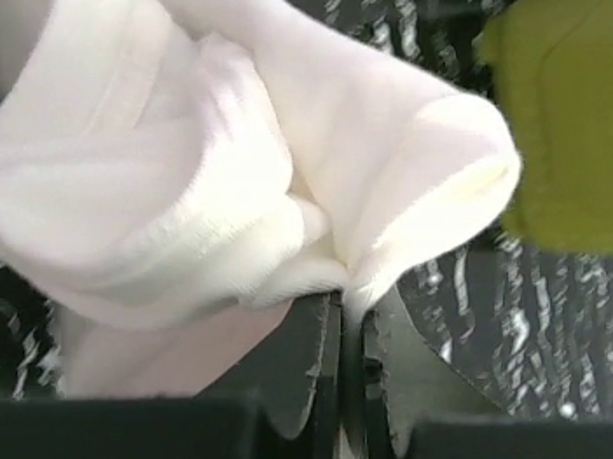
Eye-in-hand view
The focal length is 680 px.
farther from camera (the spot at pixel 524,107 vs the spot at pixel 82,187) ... The spot at pixel 524,107
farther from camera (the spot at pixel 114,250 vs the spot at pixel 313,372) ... The spot at pixel 114,250
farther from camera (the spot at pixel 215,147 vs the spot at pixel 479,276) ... The spot at pixel 479,276
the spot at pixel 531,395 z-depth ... 26.4 inches
